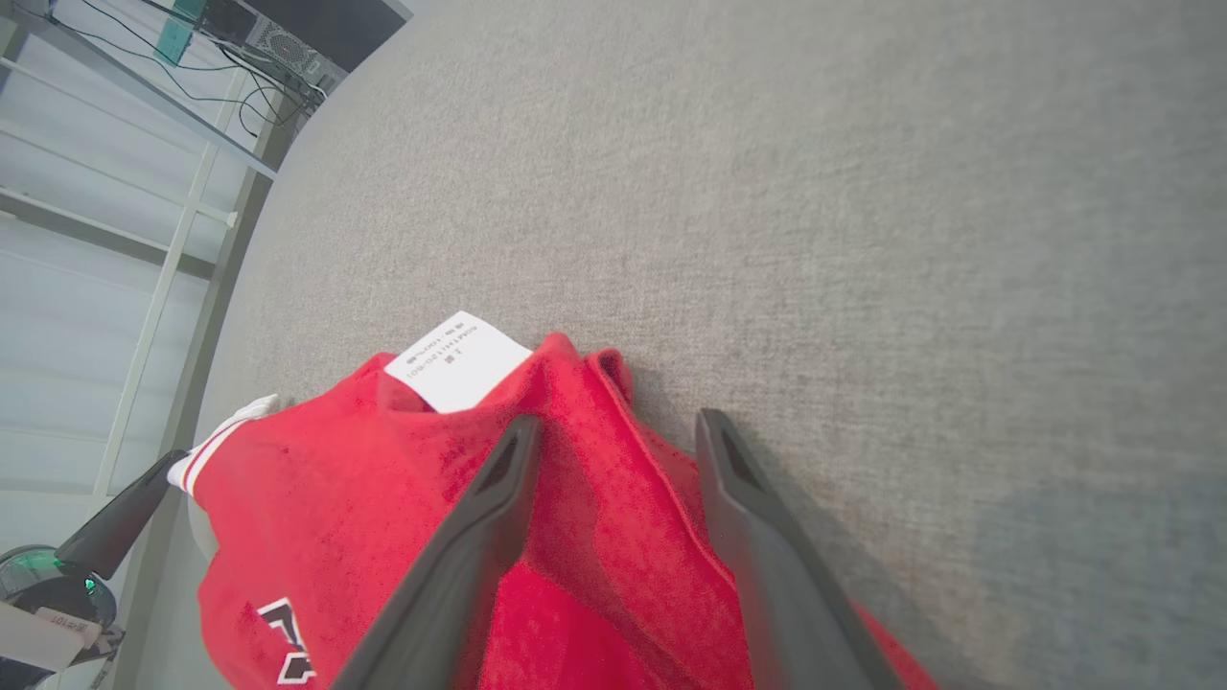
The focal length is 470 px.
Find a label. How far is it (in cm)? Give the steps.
Location: (458, 359)
Edge pixels: (420, 395), (494, 328)
Size in pixels = sqrt((494 - 420)^2 + (395 - 328)^2) = 100 px
Real size: about 3.1 cm
Depth = focal length * real size / size in pixels = 470 * 3.1 / 100 = 14.6 cm
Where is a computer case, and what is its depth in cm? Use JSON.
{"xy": [278, 43], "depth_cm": 115.0}
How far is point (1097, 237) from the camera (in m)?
0.071
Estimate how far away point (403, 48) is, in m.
0.309
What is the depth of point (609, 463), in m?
0.110
